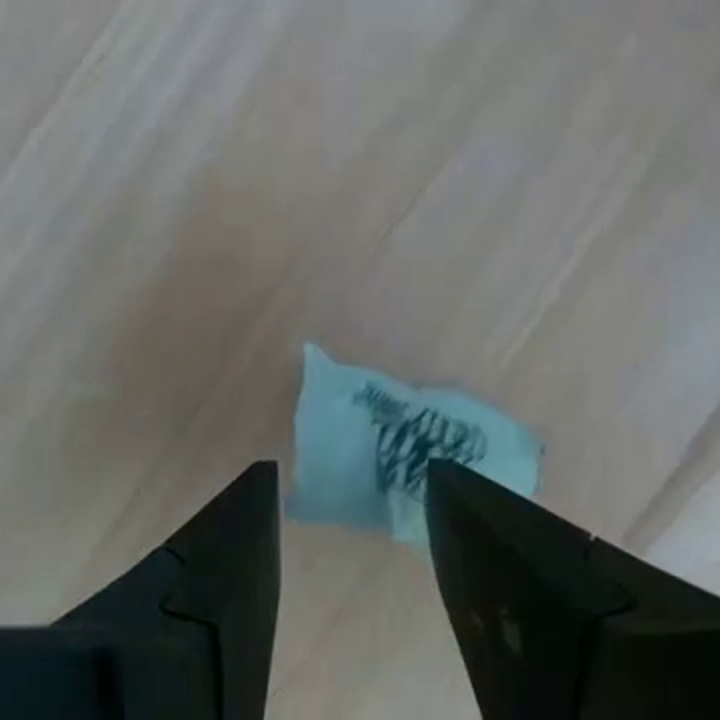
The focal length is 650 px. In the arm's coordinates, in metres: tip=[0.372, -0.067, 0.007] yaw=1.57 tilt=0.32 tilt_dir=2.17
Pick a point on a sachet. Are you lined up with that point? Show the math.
Sachet: pixel (415, 445)
Spot straight below the gripper: (349, 480)
Error right in the image ≈ 0.012 m
Error up in the image ≈ 0.005 m
Image right, in the arm's axes = (cos(yaw), sin(yaw)) = (cos(1.57), sin(1.57)) = (0.001, 1.000)
Image up, in the arm's axes = (-sin(yaw), cos(yaw)) = (-1.000, 0.001)
Move = error right * image right + error up * image up = 0.012 * (0.001, 1.000) + 0.005 * (-1.000, 0.001) = (-0.005, 0.012) m
Target = tip + move = (0.372, -0.067) + (-0.005, 0.012) = (0.367, -0.055) m
Length of the move = sqrt((-0.005)^2 + 0.012^2) = 0.013 m
Lined up (within 0.02 m)? 0.013 < 0.02, so yes
